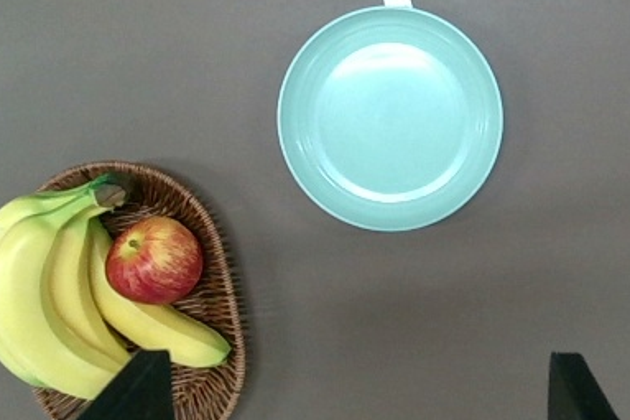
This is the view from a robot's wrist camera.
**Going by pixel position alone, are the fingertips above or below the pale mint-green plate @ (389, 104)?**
below

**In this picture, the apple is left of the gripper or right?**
left

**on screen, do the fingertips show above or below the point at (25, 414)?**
above

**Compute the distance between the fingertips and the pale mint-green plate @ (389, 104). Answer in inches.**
about 16.5 in

